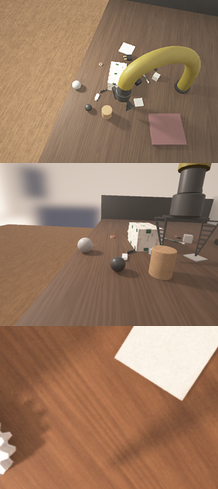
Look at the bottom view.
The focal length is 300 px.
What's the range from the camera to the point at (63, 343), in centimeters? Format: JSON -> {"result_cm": 18.6}
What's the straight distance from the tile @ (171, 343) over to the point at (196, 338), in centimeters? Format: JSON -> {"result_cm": 1.6}
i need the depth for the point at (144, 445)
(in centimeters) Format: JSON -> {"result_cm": 19.5}
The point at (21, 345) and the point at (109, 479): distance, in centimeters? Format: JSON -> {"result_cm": 10.3}
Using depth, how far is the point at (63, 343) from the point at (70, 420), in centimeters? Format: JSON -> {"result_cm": 4.8}
